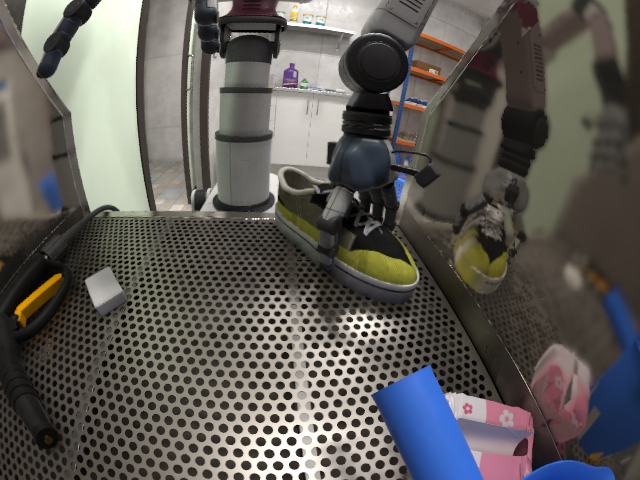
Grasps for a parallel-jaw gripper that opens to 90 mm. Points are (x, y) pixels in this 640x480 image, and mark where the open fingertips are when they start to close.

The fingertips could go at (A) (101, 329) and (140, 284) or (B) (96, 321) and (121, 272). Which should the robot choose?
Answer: B

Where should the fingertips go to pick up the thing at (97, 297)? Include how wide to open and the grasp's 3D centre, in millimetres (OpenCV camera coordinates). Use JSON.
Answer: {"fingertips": [[87, 305], [126, 281]], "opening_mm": 66, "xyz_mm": [-274, 69, 232]}

